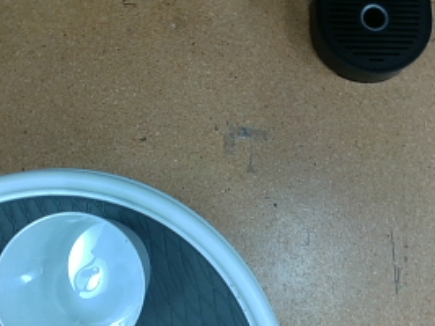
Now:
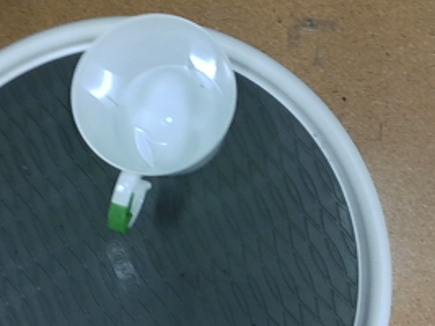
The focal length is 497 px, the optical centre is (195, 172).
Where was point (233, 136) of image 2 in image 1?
[157, 283]
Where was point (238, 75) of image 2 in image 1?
[163, 226]
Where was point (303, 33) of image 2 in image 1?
[238, 141]
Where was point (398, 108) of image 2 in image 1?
[323, 214]
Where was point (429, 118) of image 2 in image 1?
[351, 224]
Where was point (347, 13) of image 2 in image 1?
[279, 124]
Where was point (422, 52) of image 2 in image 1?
[346, 163]
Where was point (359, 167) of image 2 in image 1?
[268, 319]
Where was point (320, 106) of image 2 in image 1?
[234, 262]
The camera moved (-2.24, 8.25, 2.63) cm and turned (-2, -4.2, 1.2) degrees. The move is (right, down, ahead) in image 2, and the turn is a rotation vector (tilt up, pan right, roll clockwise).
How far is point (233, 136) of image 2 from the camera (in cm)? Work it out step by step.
Match in image 1: (157, 283)
Lens distortion: small
With the camera's turn undone = (157, 283) rotated by (2, 4.2, -1.2) degrees = (196, 265)
Disparity in y = 265 − 136 = 129 px
Pixels from centre = 265 − 172 = 93 px
Depth = (focal length × move down − pixels from centre × move ahead) ÷ disparity = (497 × 8.25 − 93 × 2.63) ÷ 129 = (4100.25 − 244.59) ÷ 129 = 3855.66 ÷ 129 = 29.9 cm
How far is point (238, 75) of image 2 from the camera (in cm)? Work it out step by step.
Match in image 1: (163, 226)
Lens distortion: small
With the camera's turn undone = (163, 226) rotated by (2, 4.2, -1.2) degrees = (200, 209)
Disparity in y = 209 − 75 = 134 px
Pixels from centre = 209 − 172 = 37 px
Depth = (focal length × move down − pixels from centre × move ahead) ÷ disparity = (497 × 8.25 − 37 × 2.63) ÷ 134 = (4100.25 − 97.31) ÷ 134 = 4002.94 ÷ 134 = 29.9 cm
